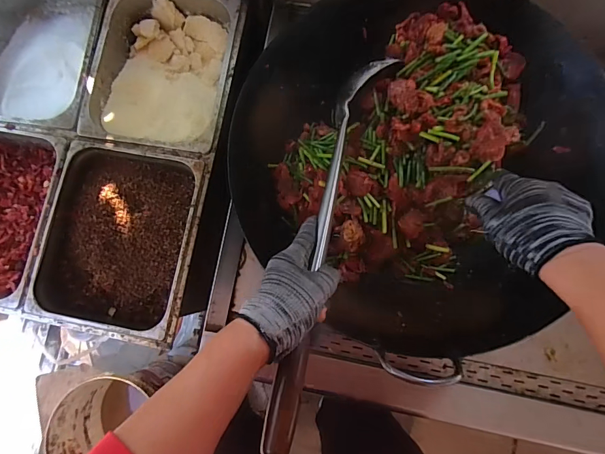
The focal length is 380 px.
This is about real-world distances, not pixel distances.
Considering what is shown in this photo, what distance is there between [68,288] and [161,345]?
200 mm

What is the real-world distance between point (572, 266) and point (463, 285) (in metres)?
0.20

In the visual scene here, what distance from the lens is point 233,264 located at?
24.13 inches

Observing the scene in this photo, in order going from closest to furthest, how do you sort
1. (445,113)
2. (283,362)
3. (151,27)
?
1. (283,362)
2. (445,113)
3. (151,27)

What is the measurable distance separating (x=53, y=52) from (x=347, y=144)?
0.65 m

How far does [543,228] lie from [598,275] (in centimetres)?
5.4

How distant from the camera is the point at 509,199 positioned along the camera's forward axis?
39.6 cm

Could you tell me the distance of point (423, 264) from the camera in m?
0.57

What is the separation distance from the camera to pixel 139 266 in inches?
25.45

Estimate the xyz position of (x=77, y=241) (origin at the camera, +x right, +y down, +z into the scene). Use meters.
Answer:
(-0.402, 0.026, 0.645)

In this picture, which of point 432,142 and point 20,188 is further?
point 20,188

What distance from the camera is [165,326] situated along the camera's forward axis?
60.5cm

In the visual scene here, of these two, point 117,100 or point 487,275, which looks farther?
point 117,100

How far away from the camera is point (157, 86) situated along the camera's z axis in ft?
2.40

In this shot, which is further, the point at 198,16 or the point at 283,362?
the point at 198,16

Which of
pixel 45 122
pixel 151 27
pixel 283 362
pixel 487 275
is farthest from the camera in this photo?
pixel 151 27

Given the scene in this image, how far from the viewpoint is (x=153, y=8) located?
2.434 ft

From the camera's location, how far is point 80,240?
646mm

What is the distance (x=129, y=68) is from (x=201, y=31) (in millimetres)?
163

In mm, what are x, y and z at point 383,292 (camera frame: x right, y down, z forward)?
(110, 92, 543)

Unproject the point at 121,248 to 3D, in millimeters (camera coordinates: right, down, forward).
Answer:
(-321, 38, 646)

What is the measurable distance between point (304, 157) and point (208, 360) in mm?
319

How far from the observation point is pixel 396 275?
0.56 metres
